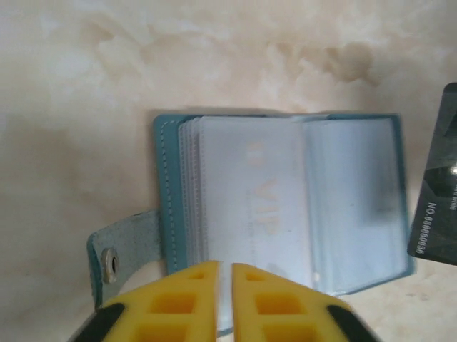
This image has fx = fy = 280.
Operator: Is 51 mm more than the distance from the fingertips to the dark card? (yes/no)
Robot: No
